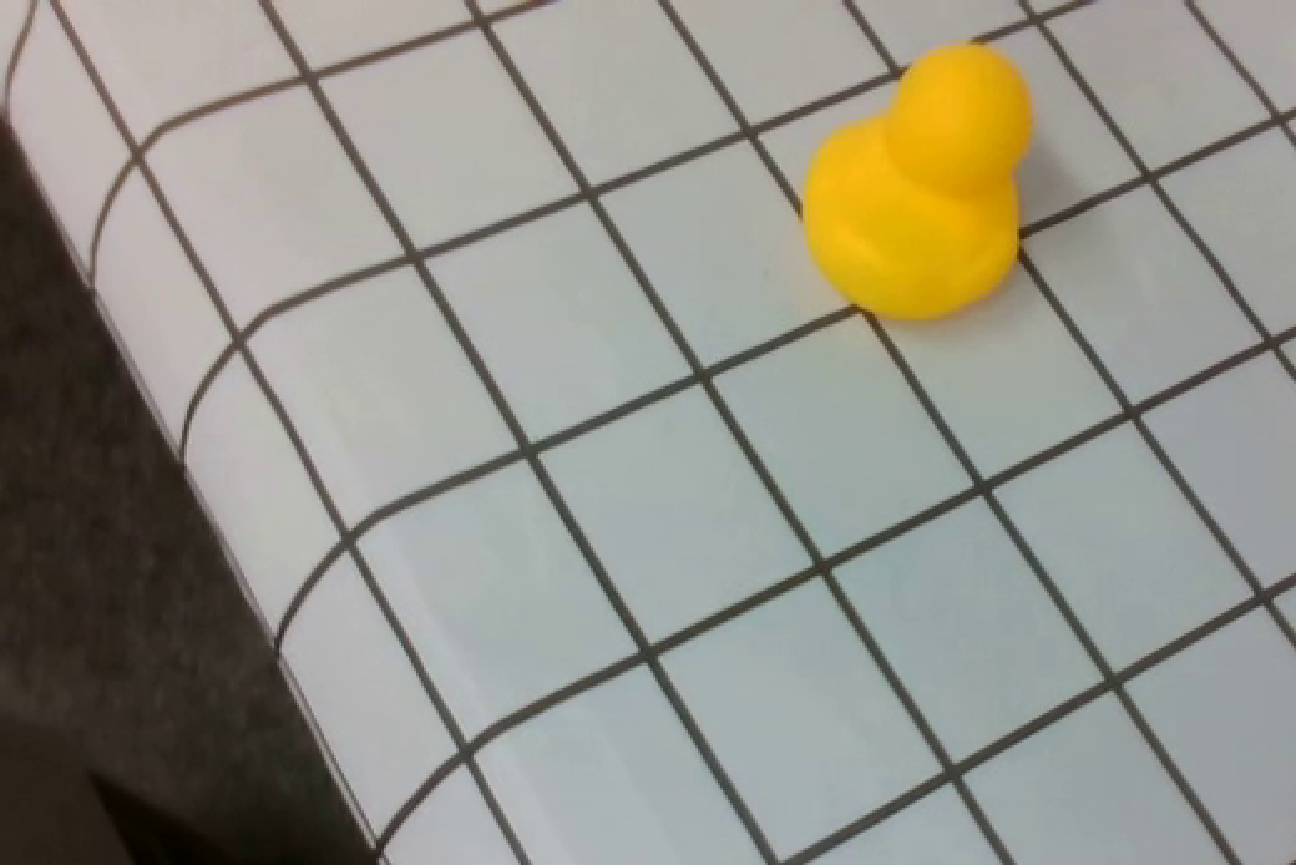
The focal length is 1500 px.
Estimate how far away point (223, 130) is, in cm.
31.7
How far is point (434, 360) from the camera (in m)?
0.305
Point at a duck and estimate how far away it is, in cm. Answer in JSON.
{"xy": [920, 188], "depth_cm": 30.6}
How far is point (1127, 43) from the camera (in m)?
0.356
